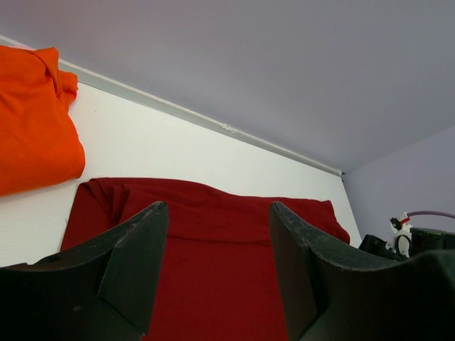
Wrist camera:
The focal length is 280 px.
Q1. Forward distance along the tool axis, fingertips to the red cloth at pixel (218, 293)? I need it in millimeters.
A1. 53

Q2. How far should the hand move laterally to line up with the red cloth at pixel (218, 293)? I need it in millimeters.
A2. left: 12

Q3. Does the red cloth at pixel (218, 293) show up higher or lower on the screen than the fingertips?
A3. lower

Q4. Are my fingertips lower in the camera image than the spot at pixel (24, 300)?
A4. no

